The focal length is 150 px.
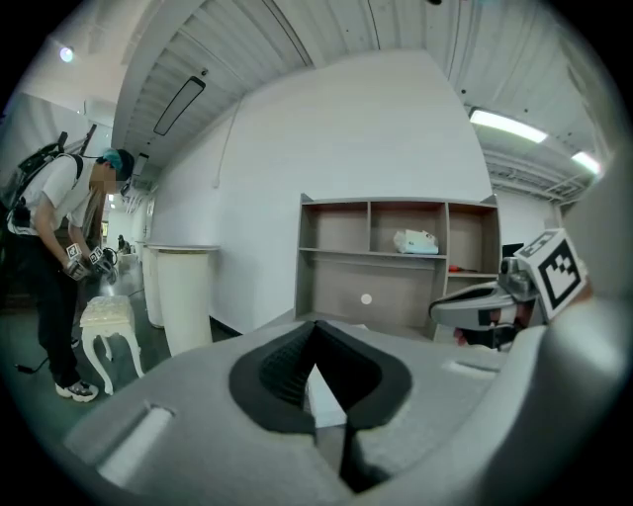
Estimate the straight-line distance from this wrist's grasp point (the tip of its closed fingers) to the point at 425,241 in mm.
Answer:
574

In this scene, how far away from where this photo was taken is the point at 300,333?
0.09m

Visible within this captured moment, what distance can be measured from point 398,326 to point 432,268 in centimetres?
30.9

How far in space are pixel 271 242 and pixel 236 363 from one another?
2.916ft

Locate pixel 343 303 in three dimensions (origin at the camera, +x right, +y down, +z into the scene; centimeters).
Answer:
(13.4, 26.7, 72.5)

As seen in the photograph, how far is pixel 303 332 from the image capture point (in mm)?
91

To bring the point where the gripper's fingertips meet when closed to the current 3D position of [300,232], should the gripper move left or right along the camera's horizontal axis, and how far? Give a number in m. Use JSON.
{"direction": "left", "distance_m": 0.085}

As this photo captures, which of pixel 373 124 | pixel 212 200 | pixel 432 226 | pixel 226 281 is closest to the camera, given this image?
pixel 432 226

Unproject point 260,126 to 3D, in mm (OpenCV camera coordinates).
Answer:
(-474, -1047, 999)

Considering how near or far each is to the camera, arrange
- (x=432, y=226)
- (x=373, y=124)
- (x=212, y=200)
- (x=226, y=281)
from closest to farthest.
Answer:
(x=432, y=226), (x=373, y=124), (x=226, y=281), (x=212, y=200)

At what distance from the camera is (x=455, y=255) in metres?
0.54

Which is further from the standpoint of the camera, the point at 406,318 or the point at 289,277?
the point at 289,277

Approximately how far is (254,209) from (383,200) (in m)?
0.81

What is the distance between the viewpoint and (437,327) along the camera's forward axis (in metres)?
0.45

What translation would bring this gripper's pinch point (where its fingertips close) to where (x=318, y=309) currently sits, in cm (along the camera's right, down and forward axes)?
(0.2, 26.3, 66.4)

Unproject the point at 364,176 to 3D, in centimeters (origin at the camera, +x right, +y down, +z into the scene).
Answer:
(24.3, -38.5, 70.3)

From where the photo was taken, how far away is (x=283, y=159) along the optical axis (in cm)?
88.9

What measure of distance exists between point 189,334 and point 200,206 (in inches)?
48.79

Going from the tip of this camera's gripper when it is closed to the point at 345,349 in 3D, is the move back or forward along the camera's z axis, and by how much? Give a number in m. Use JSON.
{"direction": "back", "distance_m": 0.036}

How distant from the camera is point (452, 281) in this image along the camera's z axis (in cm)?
53.0

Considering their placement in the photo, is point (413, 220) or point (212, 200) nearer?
point (413, 220)

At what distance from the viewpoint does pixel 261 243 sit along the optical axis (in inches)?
36.69

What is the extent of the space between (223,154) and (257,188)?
746 millimetres

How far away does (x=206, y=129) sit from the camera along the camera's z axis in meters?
1.44

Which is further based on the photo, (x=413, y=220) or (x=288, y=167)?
(x=288, y=167)

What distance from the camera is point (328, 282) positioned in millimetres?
757

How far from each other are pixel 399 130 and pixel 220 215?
1.41 meters
